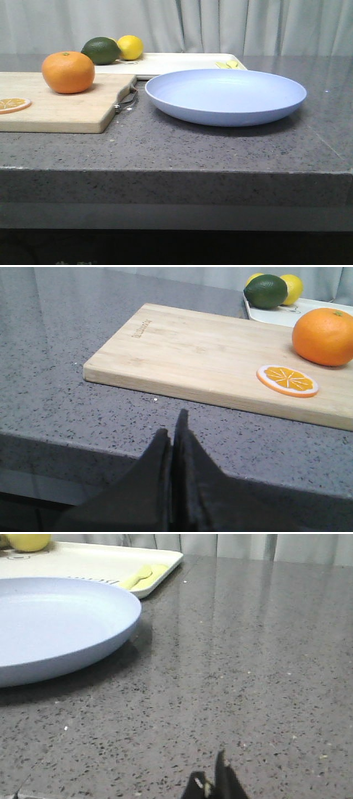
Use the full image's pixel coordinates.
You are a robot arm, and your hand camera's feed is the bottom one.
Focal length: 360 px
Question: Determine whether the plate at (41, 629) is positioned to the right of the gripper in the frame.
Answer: nope

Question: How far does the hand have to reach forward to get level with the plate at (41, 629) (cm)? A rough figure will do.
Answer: 27

